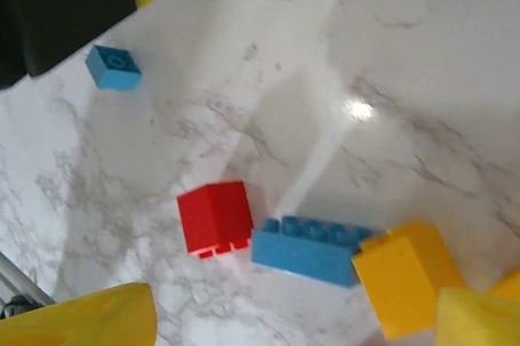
Question: Which way would a fan aimed from the long blue lego at column 310, row 249 at the yellow lego at column 407, row 278 push the air, left or right as seen by the camera?
Answer: Right

Question: When the yellow lego at column 407, row 278 is spotted after the red lego at column 215, row 217 during a straight side-to-side glance across the photo, toward which side, right or left, is the glance moving?
Answer: Right

Question: In this frame rotated by 180 degrees, is the red lego at column 215, row 217 to the right or left of the long blue lego at column 310, row 249?
Answer: Right

